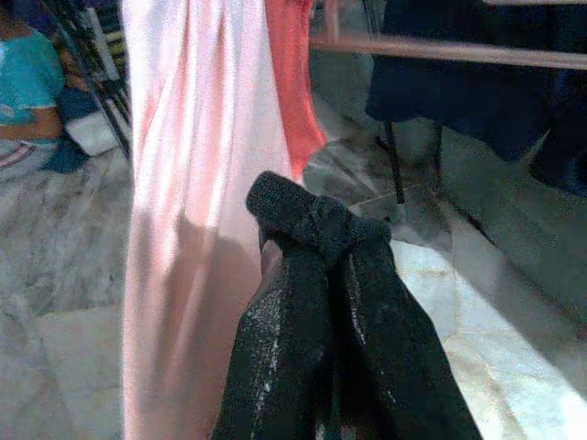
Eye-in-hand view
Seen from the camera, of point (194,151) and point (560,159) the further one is point (560,159).
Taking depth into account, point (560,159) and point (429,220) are 59 cm apart.
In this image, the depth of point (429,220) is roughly 97 cm.
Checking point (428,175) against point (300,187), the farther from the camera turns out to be point (428,175).
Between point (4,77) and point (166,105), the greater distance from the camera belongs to point (4,77).
